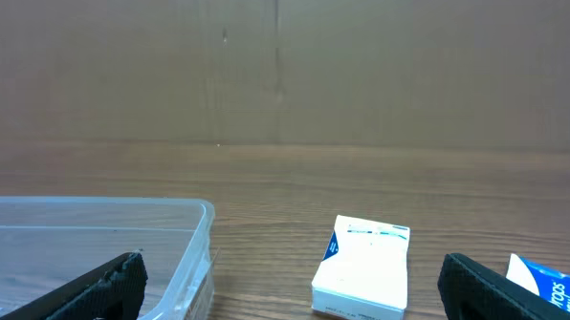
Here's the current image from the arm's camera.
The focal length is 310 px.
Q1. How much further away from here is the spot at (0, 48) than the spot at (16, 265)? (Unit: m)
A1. 0.292 m

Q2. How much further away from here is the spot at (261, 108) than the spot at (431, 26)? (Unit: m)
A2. 0.106 m

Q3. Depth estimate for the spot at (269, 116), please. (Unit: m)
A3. 0.639 m

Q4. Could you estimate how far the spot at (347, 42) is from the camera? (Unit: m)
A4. 0.561 m

